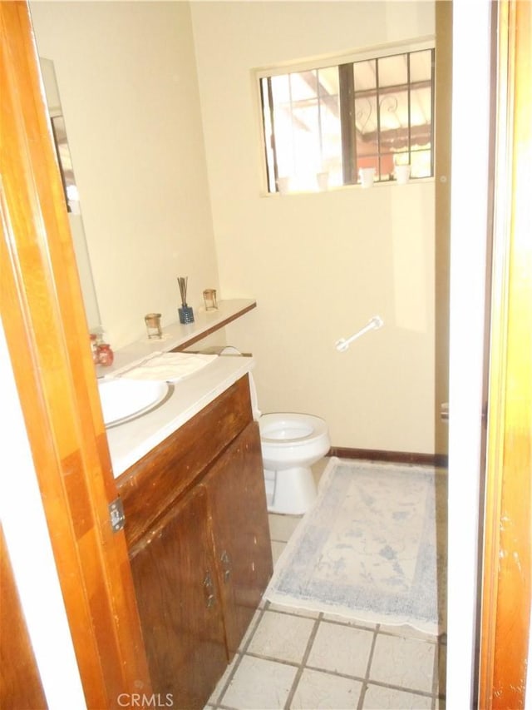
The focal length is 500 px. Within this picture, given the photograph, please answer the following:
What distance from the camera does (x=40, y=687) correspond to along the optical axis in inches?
34.4

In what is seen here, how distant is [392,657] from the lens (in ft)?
5.37

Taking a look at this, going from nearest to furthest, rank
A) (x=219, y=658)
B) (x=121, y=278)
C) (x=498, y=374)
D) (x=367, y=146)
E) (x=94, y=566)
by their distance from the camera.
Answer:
(x=498, y=374) < (x=94, y=566) < (x=219, y=658) < (x=121, y=278) < (x=367, y=146)

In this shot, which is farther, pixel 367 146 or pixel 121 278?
pixel 367 146

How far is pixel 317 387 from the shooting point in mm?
2834

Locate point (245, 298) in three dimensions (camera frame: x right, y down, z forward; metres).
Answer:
(-0.11, -0.32, 2.83)

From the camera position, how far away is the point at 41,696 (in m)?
0.88

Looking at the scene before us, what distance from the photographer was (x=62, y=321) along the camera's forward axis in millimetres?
772

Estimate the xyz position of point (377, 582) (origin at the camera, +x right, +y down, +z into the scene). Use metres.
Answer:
(0.43, 0.88, 1.95)

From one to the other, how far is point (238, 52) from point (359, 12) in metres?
0.60

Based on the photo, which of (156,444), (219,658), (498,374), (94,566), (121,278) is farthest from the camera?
(121,278)

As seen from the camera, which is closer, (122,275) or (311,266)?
(122,275)

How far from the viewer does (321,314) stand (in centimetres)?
270

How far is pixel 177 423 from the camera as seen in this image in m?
1.27

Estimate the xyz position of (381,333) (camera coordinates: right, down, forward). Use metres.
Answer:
(0.60, -0.11, 2.63)

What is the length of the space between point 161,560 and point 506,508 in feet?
2.77

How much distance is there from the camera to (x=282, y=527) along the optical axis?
7.72 ft

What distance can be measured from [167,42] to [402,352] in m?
1.86

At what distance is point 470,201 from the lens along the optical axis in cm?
61

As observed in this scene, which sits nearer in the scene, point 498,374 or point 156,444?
point 498,374

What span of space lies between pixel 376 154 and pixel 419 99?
303mm

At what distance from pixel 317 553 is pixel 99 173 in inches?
69.5

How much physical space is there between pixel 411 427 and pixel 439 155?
54.1 inches
